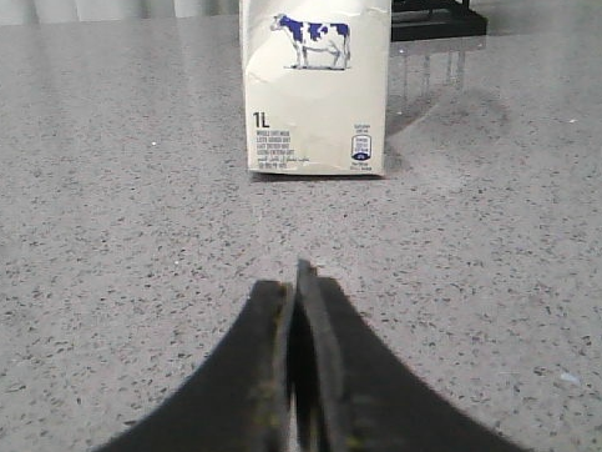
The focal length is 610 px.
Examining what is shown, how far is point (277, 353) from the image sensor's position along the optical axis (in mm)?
90

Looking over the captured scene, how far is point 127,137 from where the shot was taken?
40.3 cm

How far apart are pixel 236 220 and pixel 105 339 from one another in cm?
9.3

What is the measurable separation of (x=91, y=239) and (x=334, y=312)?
0.216m

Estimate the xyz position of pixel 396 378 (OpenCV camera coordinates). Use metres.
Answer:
(0.012, 0.020, 0.082)

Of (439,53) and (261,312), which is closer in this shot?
(261,312)

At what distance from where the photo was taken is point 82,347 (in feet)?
0.745

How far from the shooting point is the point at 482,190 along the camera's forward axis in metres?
0.318

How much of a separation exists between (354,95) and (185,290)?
0.425 feet

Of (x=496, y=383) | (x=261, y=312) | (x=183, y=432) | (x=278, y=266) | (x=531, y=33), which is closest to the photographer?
(x=183, y=432)

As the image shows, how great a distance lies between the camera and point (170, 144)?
1.284ft

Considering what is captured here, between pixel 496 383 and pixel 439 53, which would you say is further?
pixel 439 53

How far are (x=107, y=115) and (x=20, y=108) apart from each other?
0.078 m

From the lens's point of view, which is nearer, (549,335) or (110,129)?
(549,335)

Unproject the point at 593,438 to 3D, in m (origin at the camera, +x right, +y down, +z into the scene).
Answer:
(0.085, 0.061, 0.185)

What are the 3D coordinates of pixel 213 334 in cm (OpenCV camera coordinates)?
(-3.2, 4.0, 23.0)

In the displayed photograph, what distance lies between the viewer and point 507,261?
262 mm

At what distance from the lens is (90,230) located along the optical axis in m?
0.300

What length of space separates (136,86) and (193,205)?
227mm

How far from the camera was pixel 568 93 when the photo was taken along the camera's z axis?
1.438 ft

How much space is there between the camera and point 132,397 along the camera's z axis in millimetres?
205

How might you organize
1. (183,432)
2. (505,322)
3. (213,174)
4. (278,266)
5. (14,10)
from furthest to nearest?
(14,10), (213,174), (278,266), (505,322), (183,432)

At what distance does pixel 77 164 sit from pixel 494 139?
254 millimetres
